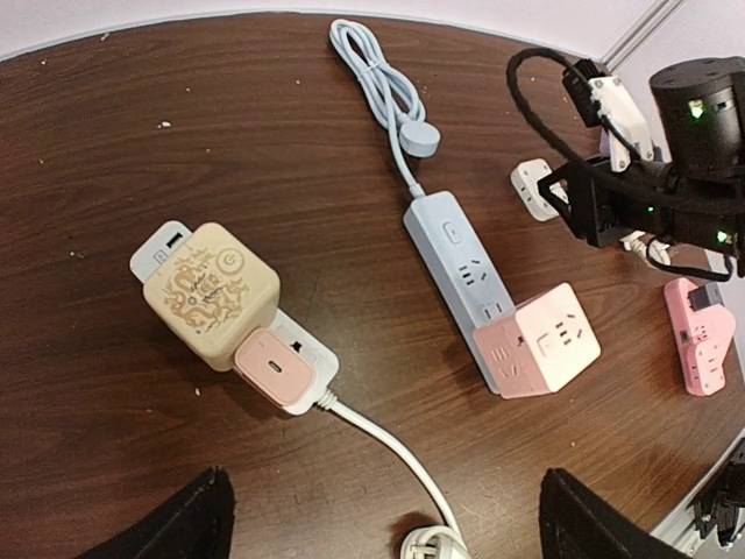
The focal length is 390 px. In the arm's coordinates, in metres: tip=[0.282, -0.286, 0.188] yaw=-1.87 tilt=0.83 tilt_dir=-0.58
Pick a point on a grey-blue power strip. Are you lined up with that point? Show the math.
Grey-blue power strip: pixel (460, 257)
Going straight down, the gripper lands at: (310, 454)
Offset right in the image ≈ 0.107 m
Offset up in the image ≈ 0.149 m
Image right, in the arm's axes = (cos(yaw), sin(yaw)) = (cos(-1.87), sin(-1.87)) = (-0.295, -0.956)
Image up, in the arm's axes = (-sin(yaw), cos(yaw)) = (0.956, -0.295)
Move = offset right × image right + offset up × image up = 0.107 × (-0.295, -0.956) + 0.149 × (0.956, -0.295) = (0.111, -0.146) m
New position = tip + move = (0.282, -0.286) + (0.111, -0.146) = (0.393, -0.432) m
Length of the move = √(0.111² + (-0.146)²) = 0.183 m
Lined up (within 0.02 m)? 0.183 ≥ 0.02, so no
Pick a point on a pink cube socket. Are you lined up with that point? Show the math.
Pink cube socket: pixel (538, 340)
Going straight down, the gripper lands at: (310, 454)
Offset right in the image ≈ 0.130 m
Offset up in the image ≈ 0.070 m
Image right, in the arm's axes = (cos(yaw), sin(yaw)) = (cos(-1.87), sin(-1.87)) = (-0.295, -0.956)
Image up, in the arm's axes = (-sin(yaw), cos(yaw)) = (0.956, -0.295)
Move = offset right × image right + offset up × image up = 0.130 × (-0.295, -0.956) + 0.070 × (0.956, -0.295) = (0.029, -0.145) m
New position = tip + move = (0.282, -0.286) + (0.029, -0.145) = (0.311, -0.431) m
Length of the move = √(0.029² + (-0.145)²) = 0.148 m
Lined up (within 0.02 m)? 0.148 ≥ 0.02, so no
